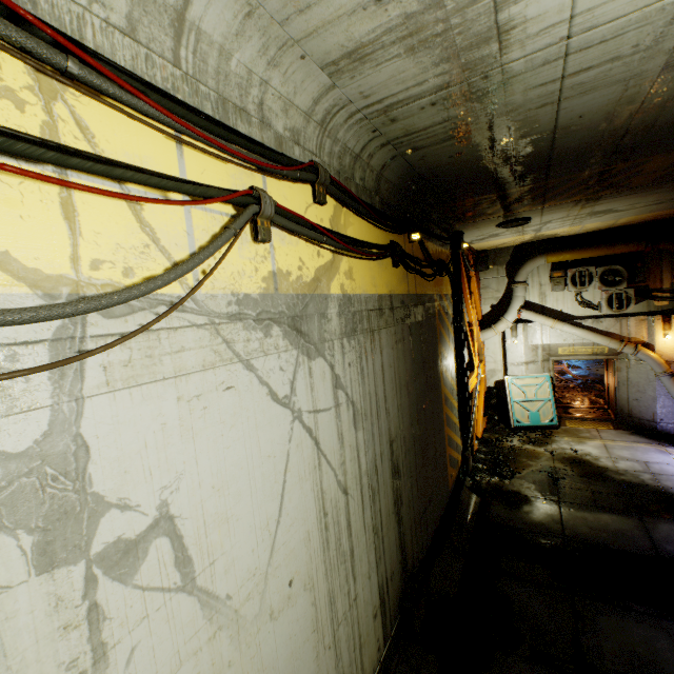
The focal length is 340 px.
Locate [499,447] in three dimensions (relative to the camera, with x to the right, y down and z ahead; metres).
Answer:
(5.62, 3.80, 11.64)

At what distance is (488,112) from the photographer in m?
3.62

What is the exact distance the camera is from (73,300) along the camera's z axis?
5.02ft

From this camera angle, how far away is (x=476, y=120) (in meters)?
3.77

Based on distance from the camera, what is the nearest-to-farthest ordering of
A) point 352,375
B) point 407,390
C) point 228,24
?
1. point 228,24
2. point 352,375
3. point 407,390

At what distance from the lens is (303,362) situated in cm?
304

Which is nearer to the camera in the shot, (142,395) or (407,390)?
(142,395)

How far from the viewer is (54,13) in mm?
1521

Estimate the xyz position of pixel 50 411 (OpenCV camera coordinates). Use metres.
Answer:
(-1.22, 0.32, 1.44)

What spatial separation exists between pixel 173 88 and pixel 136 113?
1.18ft

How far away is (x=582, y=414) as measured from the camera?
1374cm

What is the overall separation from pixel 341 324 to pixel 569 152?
171 inches

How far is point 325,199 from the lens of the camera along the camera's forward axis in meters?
3.41

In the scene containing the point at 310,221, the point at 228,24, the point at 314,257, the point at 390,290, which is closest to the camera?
the point at 228,24

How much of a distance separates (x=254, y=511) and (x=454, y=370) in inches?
286

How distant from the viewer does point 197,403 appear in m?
2.06

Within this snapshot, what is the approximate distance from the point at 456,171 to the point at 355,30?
3.29m

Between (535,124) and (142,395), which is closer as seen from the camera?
(142,395)

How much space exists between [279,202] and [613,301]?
1325 cm

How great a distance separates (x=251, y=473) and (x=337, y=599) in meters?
1.96

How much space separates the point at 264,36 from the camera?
7.67 feet

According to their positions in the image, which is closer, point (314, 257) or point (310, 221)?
point (310, 221)

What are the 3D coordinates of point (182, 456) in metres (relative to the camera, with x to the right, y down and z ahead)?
(-0.90, 0.70, 1.96)
